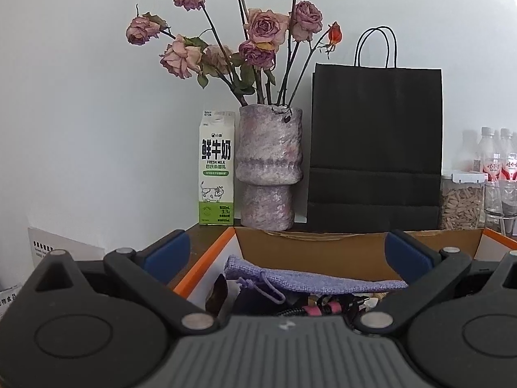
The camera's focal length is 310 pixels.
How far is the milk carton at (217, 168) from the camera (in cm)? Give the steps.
Actual span ≈ 7.0 cm
Edges: (198, 168), (233, 168)
Span in the image = 233 - 198 = 35 px
Distance from the camera = focal length · actual span / span in the image = 310 · 7.0 / 35 = 62.0 cm
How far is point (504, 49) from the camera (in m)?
0.598
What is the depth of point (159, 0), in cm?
68.9
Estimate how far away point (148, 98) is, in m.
0.706
